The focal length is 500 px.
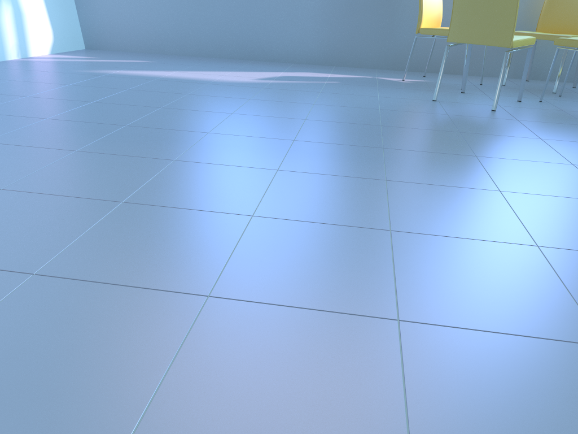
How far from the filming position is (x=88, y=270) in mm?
1003

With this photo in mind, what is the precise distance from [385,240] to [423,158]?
2.49ft

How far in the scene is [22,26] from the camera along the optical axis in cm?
376

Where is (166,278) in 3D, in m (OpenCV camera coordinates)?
(-0.24, 0.12, 0.99)

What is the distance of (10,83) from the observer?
9.26 feet

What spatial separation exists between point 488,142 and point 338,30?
2434mm

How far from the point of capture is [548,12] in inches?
147

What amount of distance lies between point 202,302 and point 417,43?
3.77m

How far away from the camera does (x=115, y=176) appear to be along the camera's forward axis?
1.51 m

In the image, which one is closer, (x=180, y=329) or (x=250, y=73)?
(x=180, y=329)

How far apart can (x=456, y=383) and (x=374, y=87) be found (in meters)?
2.84

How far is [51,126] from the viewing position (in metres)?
2.01

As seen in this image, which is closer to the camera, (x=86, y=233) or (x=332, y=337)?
(x=332, y=337)

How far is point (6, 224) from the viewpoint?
3.86ft

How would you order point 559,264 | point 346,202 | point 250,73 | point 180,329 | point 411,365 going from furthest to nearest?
point 250,73 → point 346,202 → point 559,264 → point 180,329 → point 411,365

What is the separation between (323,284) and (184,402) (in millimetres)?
393

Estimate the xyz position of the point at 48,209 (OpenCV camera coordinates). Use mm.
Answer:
(-610, -19, 1268)

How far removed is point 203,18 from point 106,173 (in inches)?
125

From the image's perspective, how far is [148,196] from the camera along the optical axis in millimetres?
1382

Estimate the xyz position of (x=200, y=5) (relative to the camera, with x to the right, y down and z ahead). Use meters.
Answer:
(-0.75, -1.79, 4.26)

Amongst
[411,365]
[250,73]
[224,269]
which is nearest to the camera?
[411,365]

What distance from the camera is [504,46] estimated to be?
2.69 m

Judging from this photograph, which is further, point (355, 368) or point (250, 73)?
point (250, 73)
